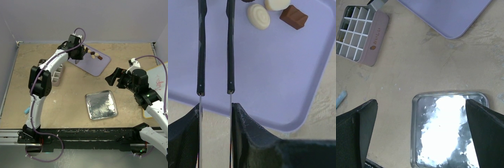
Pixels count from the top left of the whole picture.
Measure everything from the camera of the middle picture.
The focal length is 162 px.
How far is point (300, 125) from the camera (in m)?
0.259
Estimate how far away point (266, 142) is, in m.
0.067
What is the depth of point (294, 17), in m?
0.230
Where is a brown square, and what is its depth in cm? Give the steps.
Position in the image: (293, 17)
Edges: (283, 10), (304, 24)
Size in pixels = sqrt((304 - 283)^2 + (24 - 10)^2) = 25 px
True size ≈ 3.6 cm
Distance = focal length * true size / size in pixels = 162 * 3.6 / 25 = 23.3 cm
